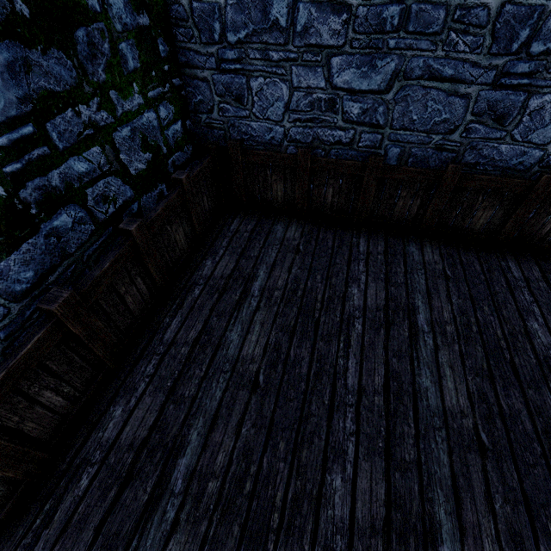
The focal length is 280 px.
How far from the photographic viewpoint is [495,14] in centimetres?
246

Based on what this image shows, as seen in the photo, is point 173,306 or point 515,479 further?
point 173,306

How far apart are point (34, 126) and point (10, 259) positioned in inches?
38.5

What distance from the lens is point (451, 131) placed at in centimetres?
317

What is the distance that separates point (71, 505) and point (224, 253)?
2.91 meters

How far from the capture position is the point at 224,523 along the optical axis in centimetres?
201

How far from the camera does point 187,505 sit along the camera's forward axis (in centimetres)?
208

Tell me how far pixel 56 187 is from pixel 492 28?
407 centimetres

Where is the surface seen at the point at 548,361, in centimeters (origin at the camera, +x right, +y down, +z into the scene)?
(281, 88, 283)

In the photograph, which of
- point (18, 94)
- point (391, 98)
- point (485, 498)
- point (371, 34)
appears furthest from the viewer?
point (391, 98)

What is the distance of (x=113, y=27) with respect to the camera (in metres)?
2.44

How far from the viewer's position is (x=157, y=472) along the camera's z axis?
2.22m

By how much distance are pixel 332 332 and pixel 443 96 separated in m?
2.82

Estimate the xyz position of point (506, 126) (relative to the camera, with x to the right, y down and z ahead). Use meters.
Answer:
(2.53, -1.62, 3.01)

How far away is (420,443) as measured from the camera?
2340mm

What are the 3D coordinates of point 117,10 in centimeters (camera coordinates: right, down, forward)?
(-141, -236, 246)

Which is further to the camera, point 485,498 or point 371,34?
point 371,34

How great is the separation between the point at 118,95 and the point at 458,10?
3.24 meters

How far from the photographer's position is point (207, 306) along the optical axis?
3.33 meters

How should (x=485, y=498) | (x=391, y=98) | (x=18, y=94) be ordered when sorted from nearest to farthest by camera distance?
1. (x=18, y=94)
2. (x=485, y=498)
3. (x=391, y=98)

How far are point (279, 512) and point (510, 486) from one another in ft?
5.93

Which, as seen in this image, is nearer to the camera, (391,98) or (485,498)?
(485,498)

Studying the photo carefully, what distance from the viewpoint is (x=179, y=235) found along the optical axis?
3566 millimetres
